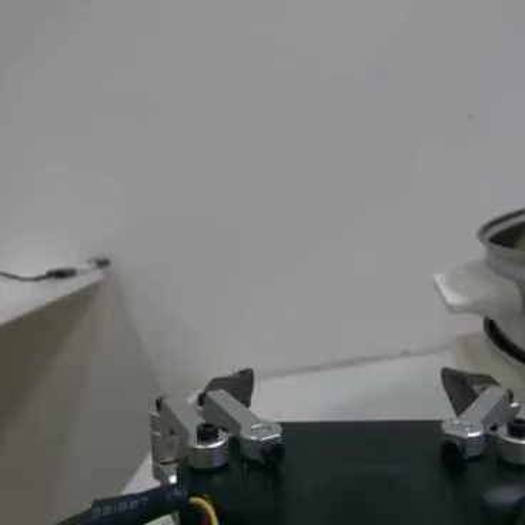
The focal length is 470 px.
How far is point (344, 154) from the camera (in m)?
0.642
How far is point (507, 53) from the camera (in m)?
0.602
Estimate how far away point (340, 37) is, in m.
0.612
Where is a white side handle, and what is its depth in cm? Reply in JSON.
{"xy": [480, 293], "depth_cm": 30.0}
